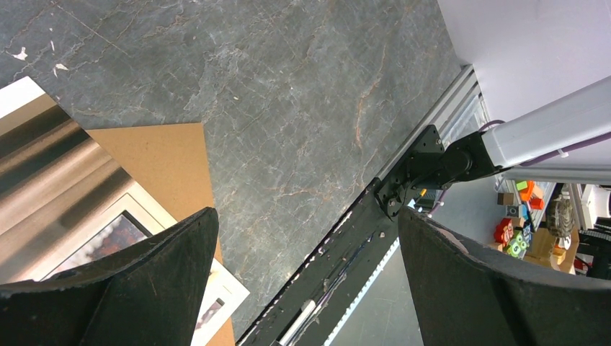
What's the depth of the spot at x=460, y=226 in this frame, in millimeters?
About 669 mm.
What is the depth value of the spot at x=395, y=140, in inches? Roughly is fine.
About 21 in.
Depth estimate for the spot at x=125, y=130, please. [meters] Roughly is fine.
About 0.29 m.
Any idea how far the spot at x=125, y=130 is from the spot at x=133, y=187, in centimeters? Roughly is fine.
About 5 cm.
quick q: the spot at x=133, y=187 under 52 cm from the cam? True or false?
True.
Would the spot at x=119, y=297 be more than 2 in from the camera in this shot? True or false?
True.
